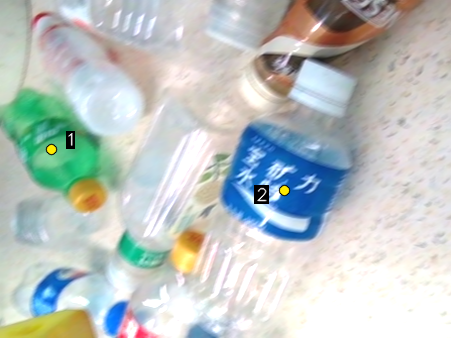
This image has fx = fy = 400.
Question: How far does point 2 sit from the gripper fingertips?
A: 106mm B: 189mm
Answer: A: 106mm

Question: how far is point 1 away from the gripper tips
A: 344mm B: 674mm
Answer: A: 344mm

